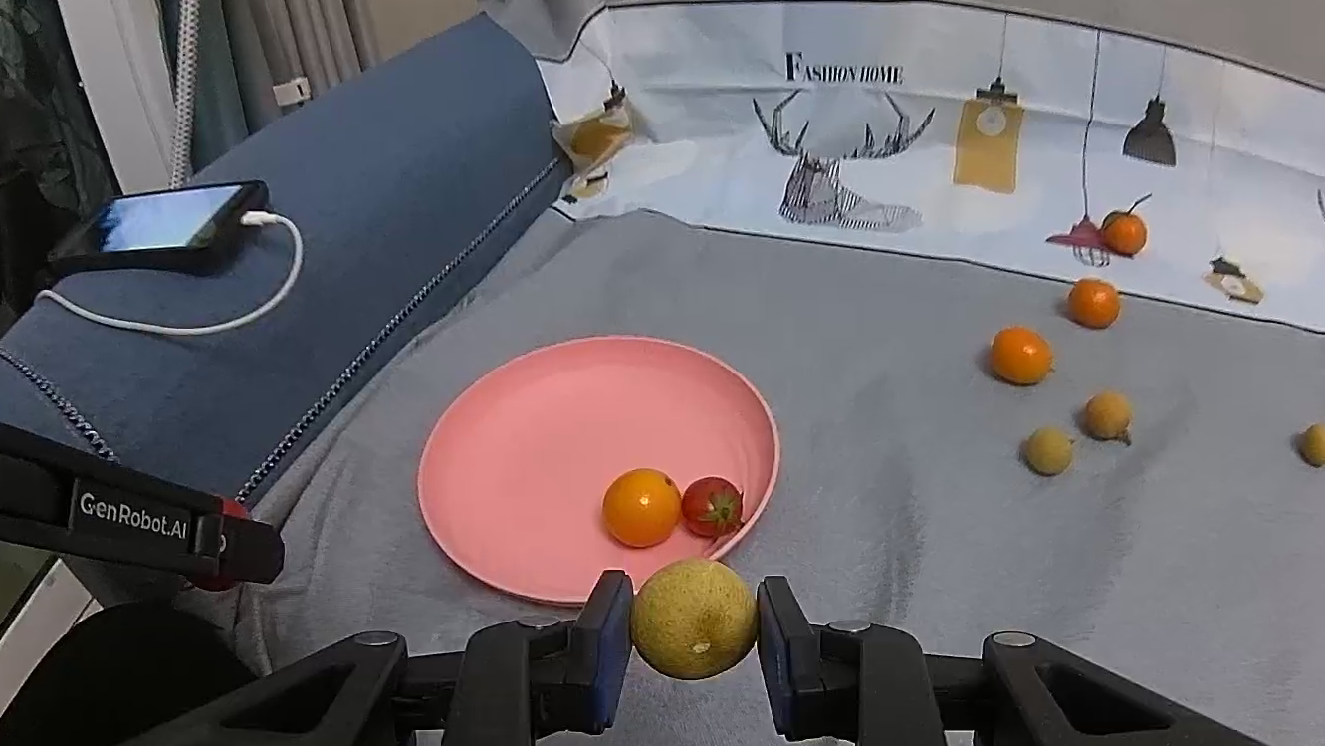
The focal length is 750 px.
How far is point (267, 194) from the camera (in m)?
0.381
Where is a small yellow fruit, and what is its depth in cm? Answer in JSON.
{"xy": [1049, 448], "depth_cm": 39.0}
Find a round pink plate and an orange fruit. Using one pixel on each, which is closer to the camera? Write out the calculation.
Round pink plate: at (524, 453), depth ~ 42.7 cm
Orange fruit: at (640, 503), depth ~ 36.4 cm
Depths: 36.4 < 42.7
Answer: orange fruit
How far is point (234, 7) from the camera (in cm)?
69.4
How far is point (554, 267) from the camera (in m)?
0.567
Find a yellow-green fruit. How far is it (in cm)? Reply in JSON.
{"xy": [695, 620], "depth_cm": 12.9}
